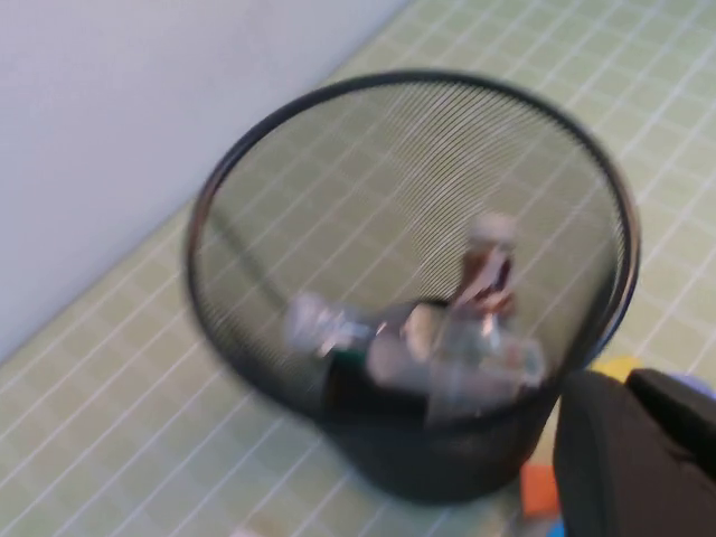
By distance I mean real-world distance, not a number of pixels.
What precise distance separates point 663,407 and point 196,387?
570 mm

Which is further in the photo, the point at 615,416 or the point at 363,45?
the point at 363,45

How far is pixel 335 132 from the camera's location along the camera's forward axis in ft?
1.51

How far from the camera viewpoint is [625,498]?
7.0 centimetres

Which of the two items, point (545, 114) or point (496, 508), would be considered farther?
point (496, 508)

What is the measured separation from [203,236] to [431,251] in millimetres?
250

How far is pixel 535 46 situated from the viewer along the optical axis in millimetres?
763

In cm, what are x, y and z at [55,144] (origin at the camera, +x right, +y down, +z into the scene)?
(-26.2, -11.7, 59.7)

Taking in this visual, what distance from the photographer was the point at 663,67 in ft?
2.33

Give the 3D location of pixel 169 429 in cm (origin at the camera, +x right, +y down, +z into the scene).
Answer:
(-16.6, 13.6, 61.1)

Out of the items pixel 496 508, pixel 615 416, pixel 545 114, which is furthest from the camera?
pixel 496 508

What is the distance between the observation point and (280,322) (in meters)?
0.50

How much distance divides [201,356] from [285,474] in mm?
146

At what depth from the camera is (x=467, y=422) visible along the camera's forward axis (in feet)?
1.03

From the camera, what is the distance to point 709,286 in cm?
58.1

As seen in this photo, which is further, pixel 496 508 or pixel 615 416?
pixel 496 508

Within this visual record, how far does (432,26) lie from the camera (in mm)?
811

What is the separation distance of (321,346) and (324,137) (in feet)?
0.48

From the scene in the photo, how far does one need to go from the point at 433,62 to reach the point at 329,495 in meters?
0.50

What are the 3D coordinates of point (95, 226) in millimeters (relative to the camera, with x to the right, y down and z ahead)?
(-258, -52, 679)

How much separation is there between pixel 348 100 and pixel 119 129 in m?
0.30

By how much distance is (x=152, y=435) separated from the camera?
2.005ft

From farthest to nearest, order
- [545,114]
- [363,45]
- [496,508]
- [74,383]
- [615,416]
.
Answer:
[363,45] → [74,383] → [496,508] → [545,114] → [615,416]
